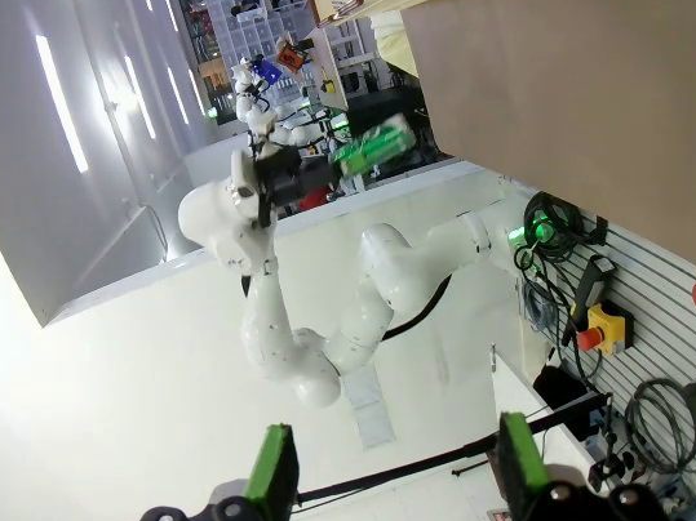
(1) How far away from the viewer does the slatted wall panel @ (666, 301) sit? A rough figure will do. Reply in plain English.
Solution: Along the camera's viewing axis, the slatted wall panel @ (666, 301) is 60 centimetres out.
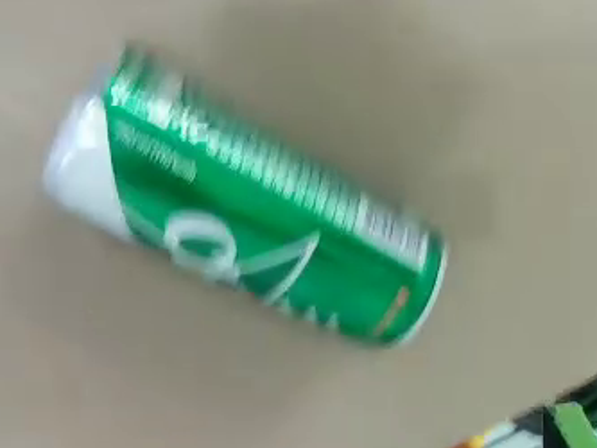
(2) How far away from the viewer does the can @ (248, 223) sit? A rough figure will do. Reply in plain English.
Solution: Along the camera's viewing axis, the can @ (248, 223) is 18 centimetres out.
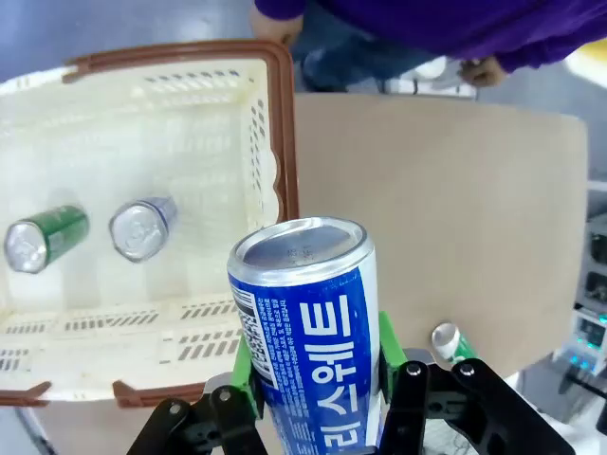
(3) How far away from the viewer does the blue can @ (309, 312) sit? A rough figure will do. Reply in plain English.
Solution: Along the camera's viewing axis, the blue can @ (309, 312) is 10 centimetres out.
